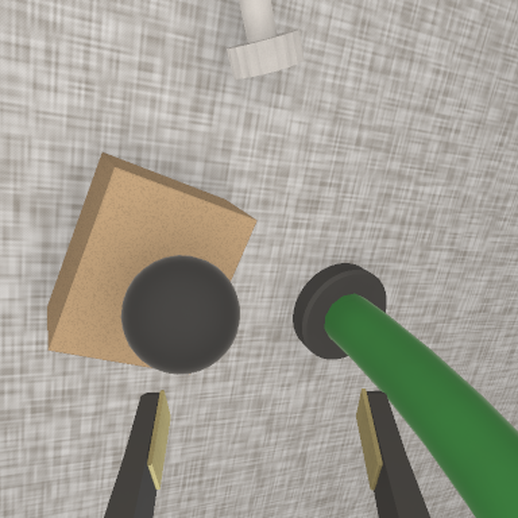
Input: How far to go forward till I'm level with the ball? Round it.
Output: That'd be 9cm.
Input: The distance from the gripper fingertips to the box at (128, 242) is what? Round it.
Output: Close to 18cm.
Input: how far in front of the tool tip is the spot at (166, 107), along the approach
Round it.
Output: About 24cm along the axis.
Input: is it lined up with the ball within 5cm or not
Write 1 for yes and 0 for no.
Output: 0
Input: How far should you strafe to line up with the spot at (7, 347)? Round it.
Output: About 17cm to the left.
Input: In this wrist-cam shot, is the spot at (166, 107) right of the fingers? Write 1 for yes and 0 for no.
Output: 0
